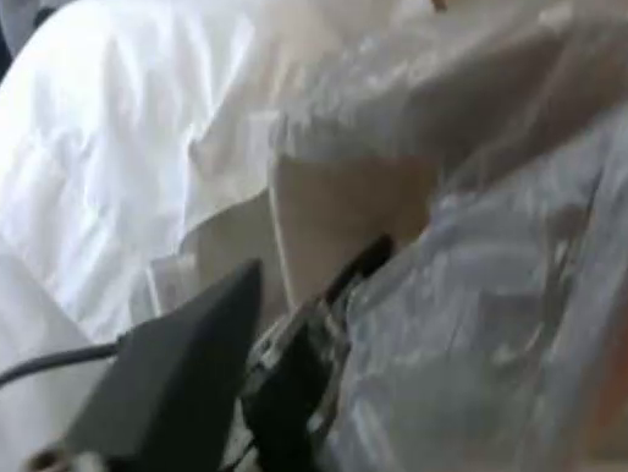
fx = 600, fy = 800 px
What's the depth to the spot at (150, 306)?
I'd say 39.0 cm.
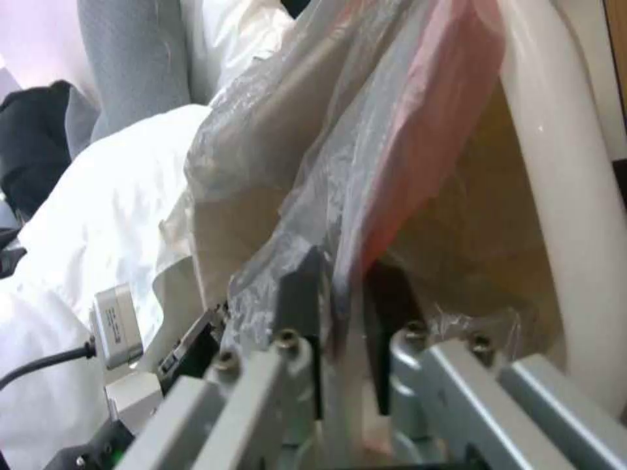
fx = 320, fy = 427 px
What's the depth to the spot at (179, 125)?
I'd say 42.0 cm.
